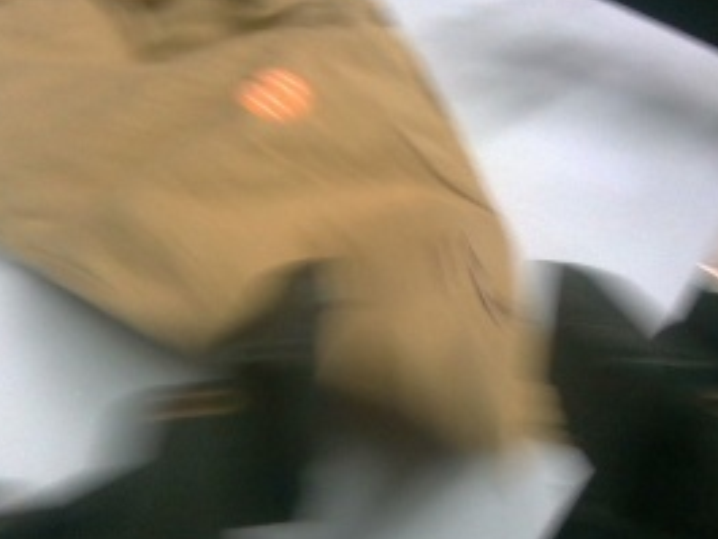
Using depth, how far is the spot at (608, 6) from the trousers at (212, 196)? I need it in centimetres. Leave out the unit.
50.6

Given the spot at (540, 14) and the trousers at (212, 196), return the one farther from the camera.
spot at (540, 14)

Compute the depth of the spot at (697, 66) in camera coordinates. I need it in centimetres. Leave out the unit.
50.0

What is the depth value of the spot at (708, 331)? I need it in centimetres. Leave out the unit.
30.4

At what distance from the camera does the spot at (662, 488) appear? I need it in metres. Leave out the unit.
0.065

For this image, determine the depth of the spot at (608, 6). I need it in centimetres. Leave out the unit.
56.2

